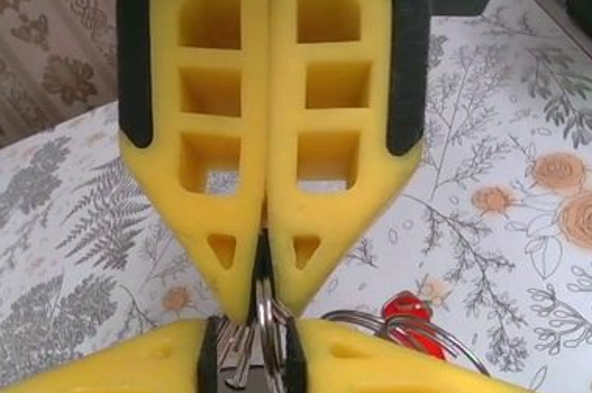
| the red key seen at (408, 306) left-right relation to gripper | right |
| fingertip plane to the red key seen at (408, 306) | 169 mm |
